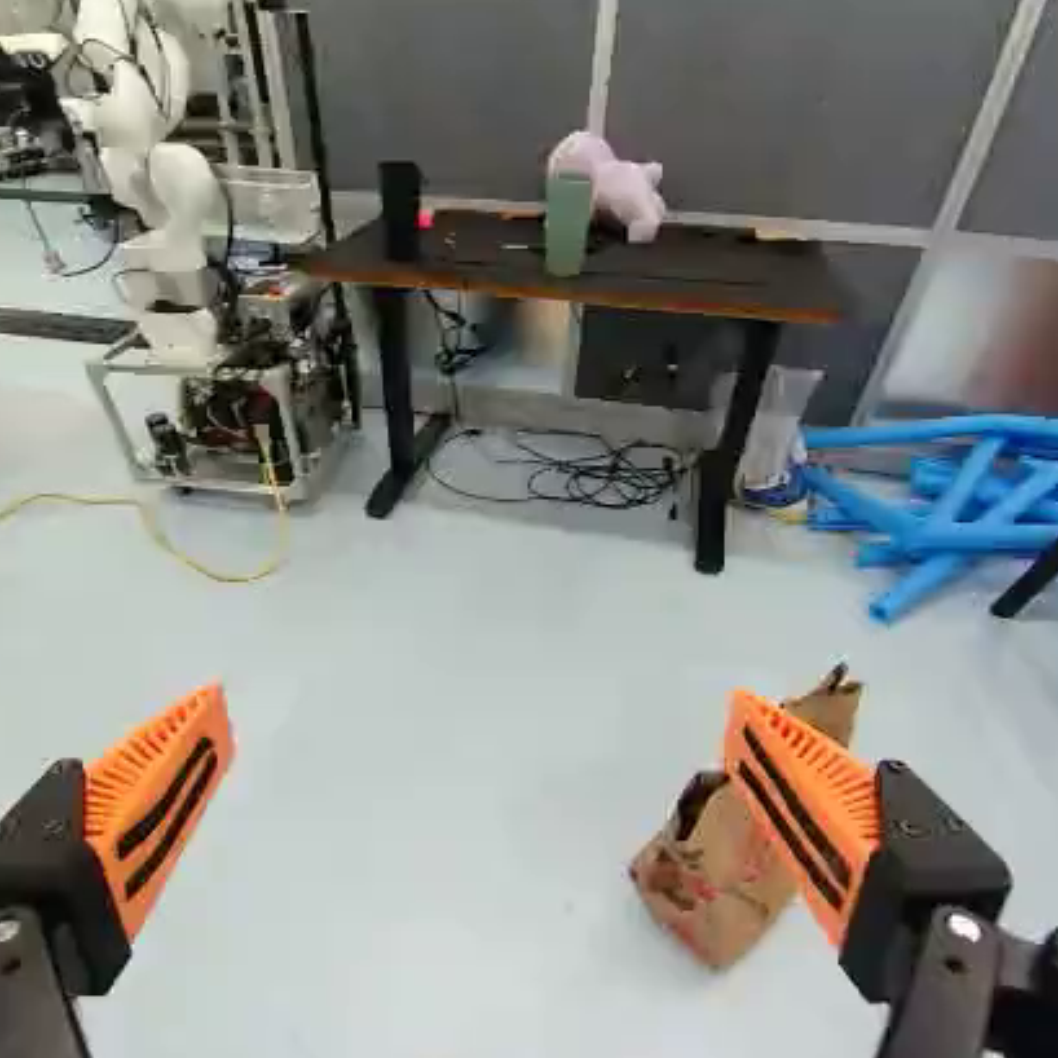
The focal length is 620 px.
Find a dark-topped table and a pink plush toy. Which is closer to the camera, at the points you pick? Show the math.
Dark-topped table: pixel (715, 280), depth ≈ 122.5 cm
Pink plush toy: pixel (614, 187), depth ≈ 138.7 cm
Comparison: 122.5 < 138.7
Answer: dark-topped table
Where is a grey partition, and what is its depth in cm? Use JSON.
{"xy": [766, 86], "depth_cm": 138.3}
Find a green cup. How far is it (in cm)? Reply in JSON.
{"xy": [565, 223], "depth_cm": 116.0}
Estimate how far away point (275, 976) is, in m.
0.871
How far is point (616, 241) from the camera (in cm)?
142.8
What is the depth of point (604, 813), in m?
1.053
